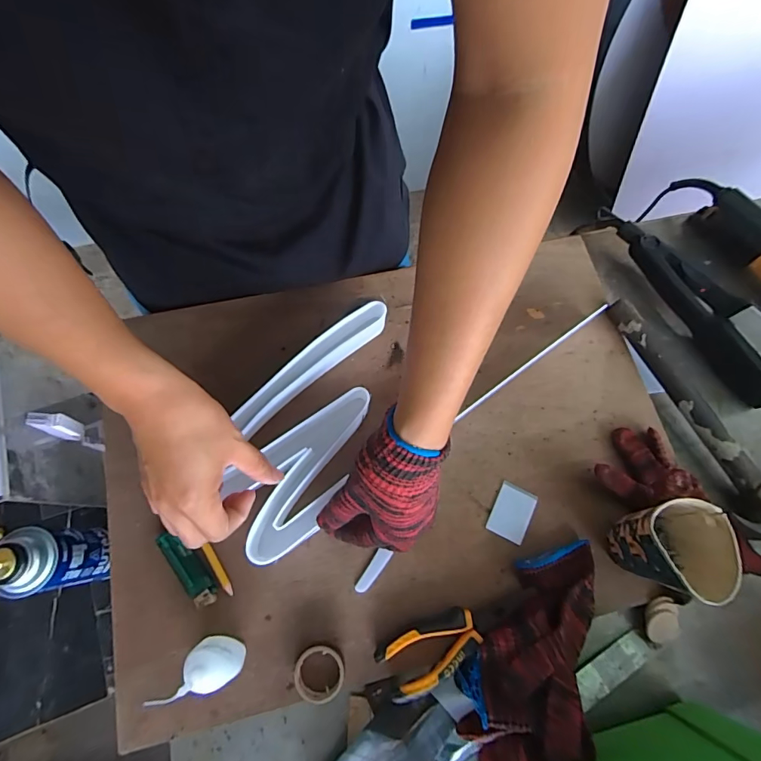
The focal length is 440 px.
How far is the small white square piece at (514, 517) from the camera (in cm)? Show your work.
Edges: (520, 488), (500, 537)
Physical span ≈ 5.6 cm
Span in pixels = √((520 − 500)² + (537 − 488)²) = 53 px
Distance from the camera = focal length × physical span / span in pixels = 440 × 5.6 / 53 = 46.5 cm
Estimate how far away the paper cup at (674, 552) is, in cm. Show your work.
Edges: (607, 551), (740, 551)
Physical span ≈ 12.3 cm
Span in pixels = 740 − 607 = 133 px
Distance from the camera = focal length × physical span / span in pixels = 440 × 12.3 / 133 = 40.7 cm
